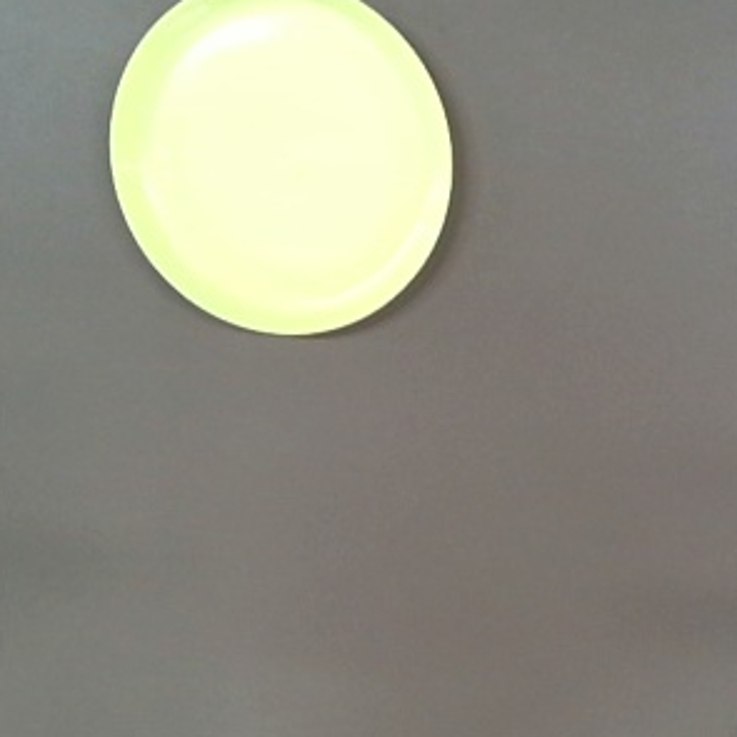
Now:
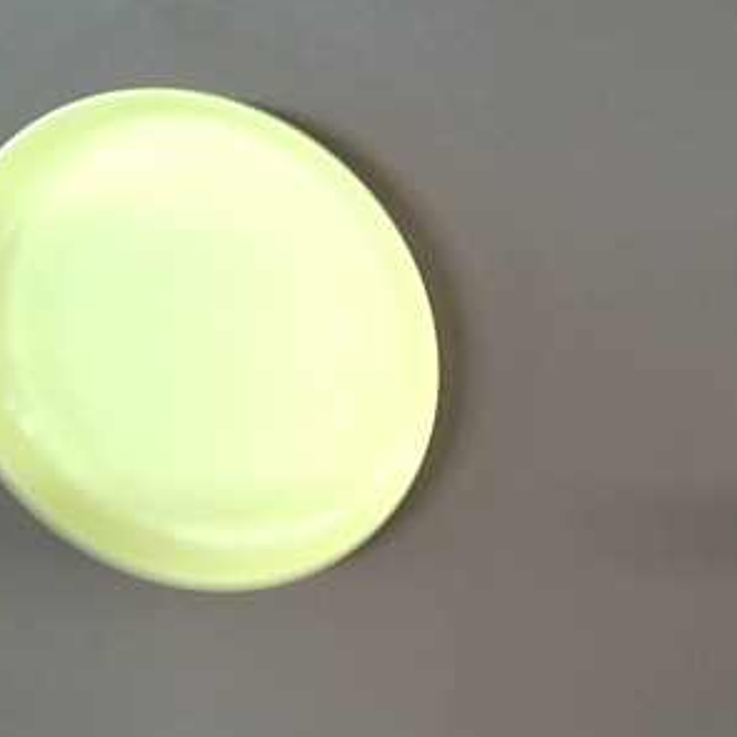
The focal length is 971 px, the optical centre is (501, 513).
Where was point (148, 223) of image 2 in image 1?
[265, 69]
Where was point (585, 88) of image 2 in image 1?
[559, 10]
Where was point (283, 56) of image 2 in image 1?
out of view
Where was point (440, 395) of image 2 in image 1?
[448, 209]
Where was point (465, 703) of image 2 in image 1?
[443, 447]
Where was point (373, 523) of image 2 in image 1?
[396, 291]
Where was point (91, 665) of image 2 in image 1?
[166, 406]
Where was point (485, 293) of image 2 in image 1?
[485, 139]
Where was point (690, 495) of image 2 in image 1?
[609, 293]
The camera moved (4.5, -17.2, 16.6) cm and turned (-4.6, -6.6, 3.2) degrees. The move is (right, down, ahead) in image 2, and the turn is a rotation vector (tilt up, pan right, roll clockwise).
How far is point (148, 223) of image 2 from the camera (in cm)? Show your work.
Same point in image 1: (265, 69)
Lens distortion: small
Without the rotation = (265, 69) rotated by (4.6, 6.6, -3.2) degrees = (347, -6)
Parallax in y = -6 - 223 = -229 px
Pixels from centre = -6 - 513 = -519 px
Depth = (focal length * move down - pixels from centre * move ahead) / parallax = (971 * (-17.2) - (-519) * 16.6) / (-229) = (-16701.2 - (-8615.4)) / (-229) = -8085.8 / (-229) = 35.3 cm
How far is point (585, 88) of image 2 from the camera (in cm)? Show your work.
Same point in image 1: (559, 10)
Lens distortion: small
Without the rotation = (559, 10) rotated by (4.6, 6.6, -3.2) degrees = (646, -106)
Parallax in y = -106 - 88 = -194 px
Pixels from centre = -106 - 513 = -619 px
Depth = (focal length * move down - pixels from centre * move ahead) / parallax = (971 * (-17.2) - (-619) * 16.6) / (-194) = (-16701.2 - (-10275.4)) / (-194) = -6425.8 / (-194) = 33.1 cm
